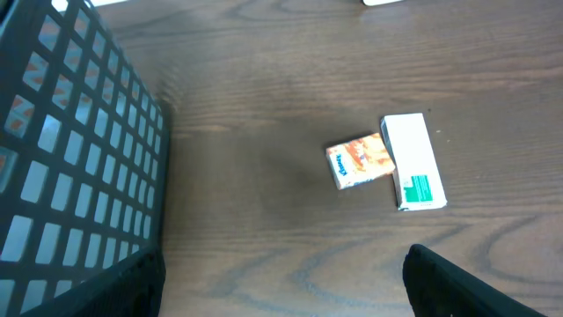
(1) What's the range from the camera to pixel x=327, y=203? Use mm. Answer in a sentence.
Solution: In camera coordinates, pixel x=327, y=203 has a depth of 377 millimetres.
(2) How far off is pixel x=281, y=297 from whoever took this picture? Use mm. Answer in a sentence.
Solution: Pixel x=281, y=297 appears at a camera distance of 340 millimetres.
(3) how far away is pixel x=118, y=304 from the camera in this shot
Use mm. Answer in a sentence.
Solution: Pixel x=118, y=304 has a depth from the camera of 71 millimetres.
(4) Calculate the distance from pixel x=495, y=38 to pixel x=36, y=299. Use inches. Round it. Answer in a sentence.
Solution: The segment joining pixel x=495, y=38 and pixel x=36, y=299 has a length of 24 inches.
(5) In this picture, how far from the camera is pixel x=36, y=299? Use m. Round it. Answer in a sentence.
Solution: Measured from the camera, pixel x=36, y=299 is 0.18 metres away.
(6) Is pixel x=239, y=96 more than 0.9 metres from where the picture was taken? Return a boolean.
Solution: False
